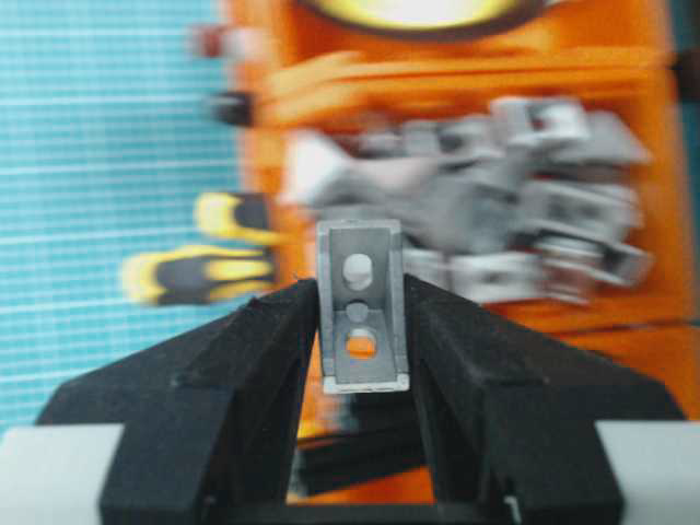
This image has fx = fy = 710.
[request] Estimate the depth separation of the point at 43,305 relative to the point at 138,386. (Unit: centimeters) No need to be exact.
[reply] 42
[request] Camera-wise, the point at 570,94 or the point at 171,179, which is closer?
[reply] point at 570,94
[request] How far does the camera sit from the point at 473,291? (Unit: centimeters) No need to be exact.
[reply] 30
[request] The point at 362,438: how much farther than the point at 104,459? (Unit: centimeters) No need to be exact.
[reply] 21
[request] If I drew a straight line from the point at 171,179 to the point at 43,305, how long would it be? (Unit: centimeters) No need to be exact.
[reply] 13
